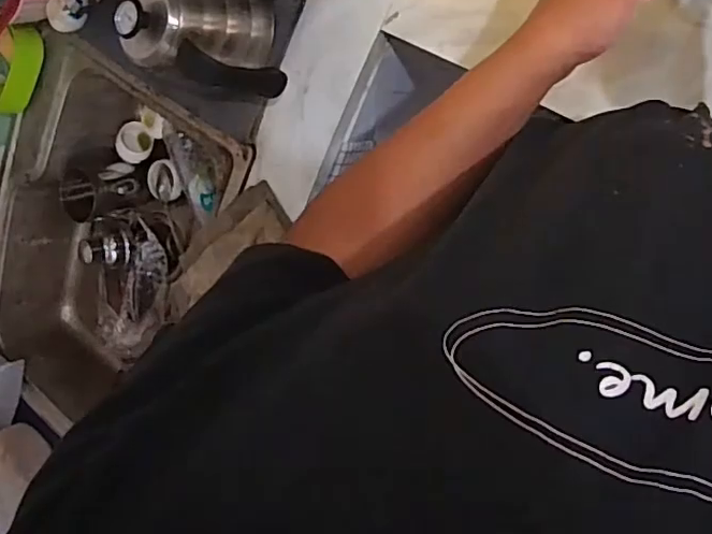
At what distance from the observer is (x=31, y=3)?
0.73m

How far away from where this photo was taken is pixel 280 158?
685 millimetres

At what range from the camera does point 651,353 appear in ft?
0.67

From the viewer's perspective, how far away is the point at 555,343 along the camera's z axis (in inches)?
8.22

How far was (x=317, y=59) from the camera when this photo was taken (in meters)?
0.65

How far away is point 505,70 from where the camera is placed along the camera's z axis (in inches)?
16.19

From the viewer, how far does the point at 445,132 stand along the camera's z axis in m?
0.42
